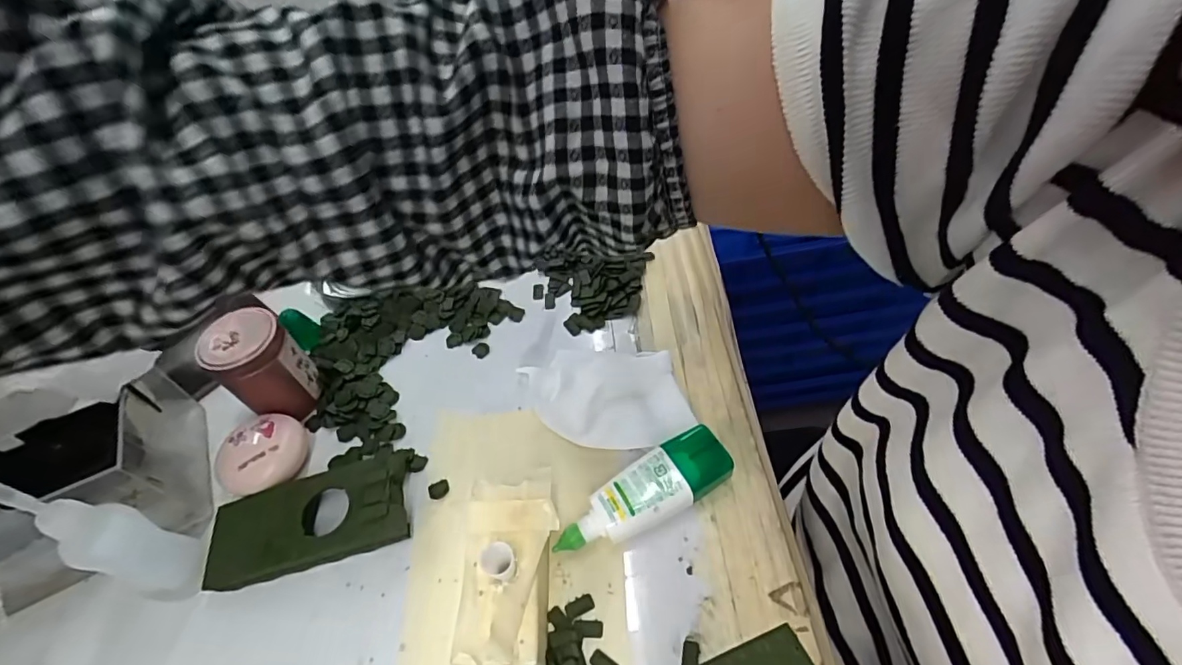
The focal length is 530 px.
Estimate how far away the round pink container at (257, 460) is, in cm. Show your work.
Endpoints: (216, 455), (309, 455)
Actual span ≈ 5.4 cm
Span in pixels = 309 − 216 = 93 px
Depth = focal length × actual span ÷ span in pixels = 530 × 5.4 ÷ 93 = 30.8 cm
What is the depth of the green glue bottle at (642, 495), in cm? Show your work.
Endpoints: (553, 550), (724, 446)
Actual span ≈ 10.5 cm
Span in pixels = √((724 − 553)² + (550 − 446)²) = 200 px
Depth = focal length × actual span ÷ span in pixels = 530 × 10.5 ÷ 200 = 27.8 cm
